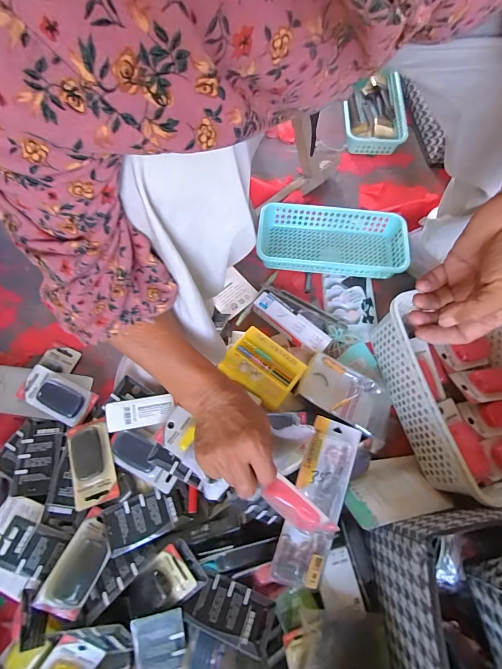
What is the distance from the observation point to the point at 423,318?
0.947 ft

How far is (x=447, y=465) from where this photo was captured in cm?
45.4

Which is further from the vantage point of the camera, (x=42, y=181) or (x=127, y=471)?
(x=127, y=471)

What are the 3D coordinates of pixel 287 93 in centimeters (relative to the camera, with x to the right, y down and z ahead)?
(2.2, -14.3, 20.3)

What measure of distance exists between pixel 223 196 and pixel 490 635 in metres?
0.474

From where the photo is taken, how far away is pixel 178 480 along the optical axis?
466 mm

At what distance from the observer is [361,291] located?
0.631 metres

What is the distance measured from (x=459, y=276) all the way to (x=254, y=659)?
467 mm

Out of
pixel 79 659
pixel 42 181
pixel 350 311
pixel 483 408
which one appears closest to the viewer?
pixel 42 181

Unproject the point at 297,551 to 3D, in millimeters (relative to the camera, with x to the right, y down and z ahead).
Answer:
(60, 282, 445)

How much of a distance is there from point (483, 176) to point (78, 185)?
1.284ft

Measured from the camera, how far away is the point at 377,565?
444 mm

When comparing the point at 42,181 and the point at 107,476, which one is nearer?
the point at 42,181

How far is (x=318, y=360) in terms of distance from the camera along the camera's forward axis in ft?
1.823

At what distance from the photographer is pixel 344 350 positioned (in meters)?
0.578

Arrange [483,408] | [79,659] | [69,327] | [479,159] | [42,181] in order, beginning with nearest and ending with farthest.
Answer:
[42,181] → [69,327] → [479,159] → [79,659] → [483,408]

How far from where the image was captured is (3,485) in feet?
1.641

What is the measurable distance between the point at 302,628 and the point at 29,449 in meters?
0.431

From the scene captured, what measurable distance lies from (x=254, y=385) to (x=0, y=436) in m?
0.399

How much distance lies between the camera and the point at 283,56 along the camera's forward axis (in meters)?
0.176

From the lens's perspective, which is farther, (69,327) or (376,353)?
(376,353)

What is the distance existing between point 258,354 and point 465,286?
1.012ft

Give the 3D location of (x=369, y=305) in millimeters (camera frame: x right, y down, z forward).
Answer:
(215, -54, 622)
